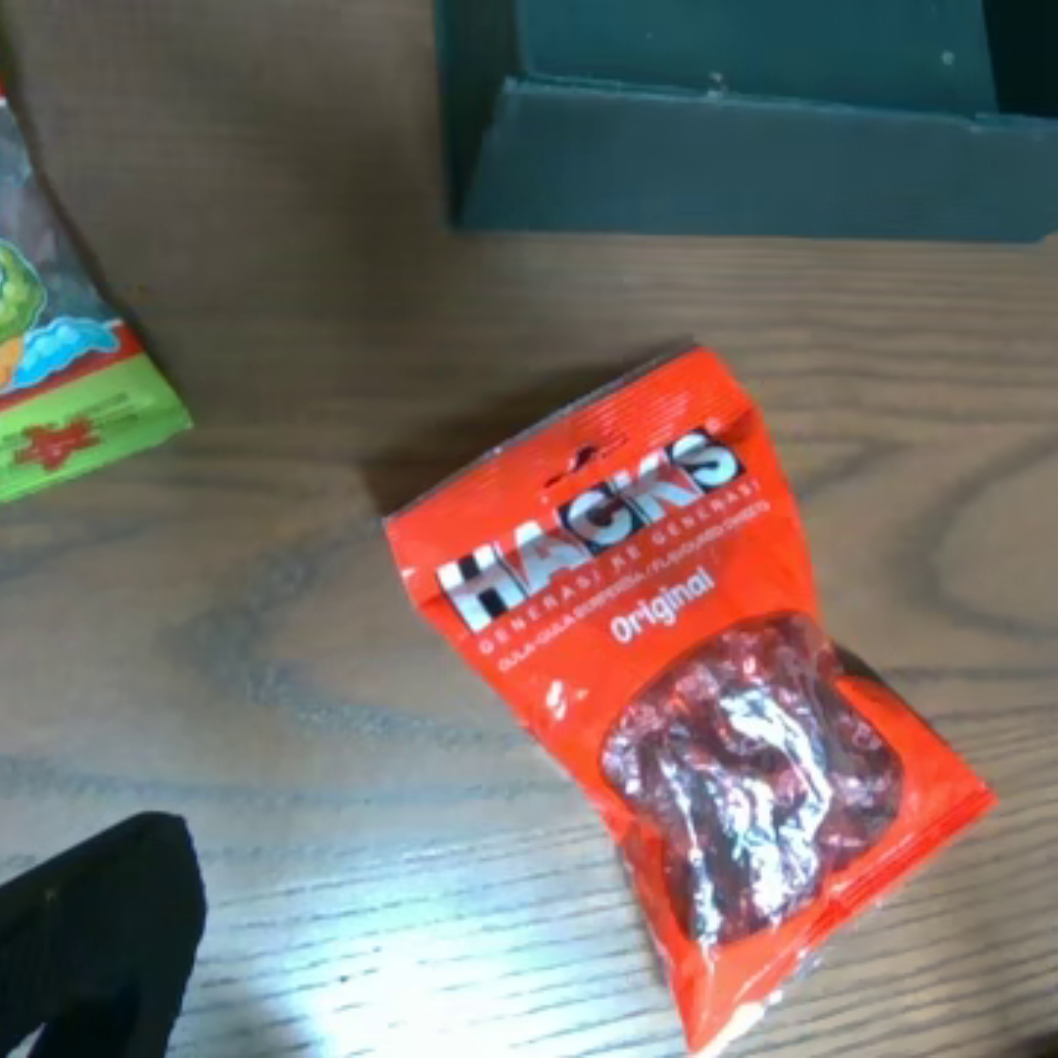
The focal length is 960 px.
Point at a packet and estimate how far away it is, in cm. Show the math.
Location: (606, 568)
Opposite edges: (537, 427), (843, 922)
Apparent size = sqrt((843 - 537)^2 + (922 - 427)^2) = 582 px
Physical size: about 15.8 cm
Distance = focal length * physical size / apparent size = 960 * 15.8 / 582 = 26.1 cm
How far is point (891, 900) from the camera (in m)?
0.295
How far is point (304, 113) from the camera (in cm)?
26.1
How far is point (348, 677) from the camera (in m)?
0.251
